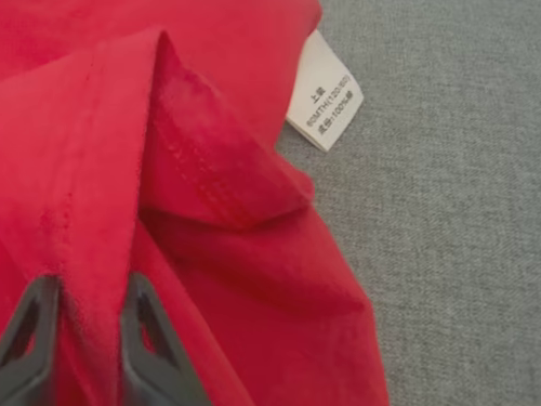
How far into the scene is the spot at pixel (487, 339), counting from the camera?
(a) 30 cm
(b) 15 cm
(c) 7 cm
b
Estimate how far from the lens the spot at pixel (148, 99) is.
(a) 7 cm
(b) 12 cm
b
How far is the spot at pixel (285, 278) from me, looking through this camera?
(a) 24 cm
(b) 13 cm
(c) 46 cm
b
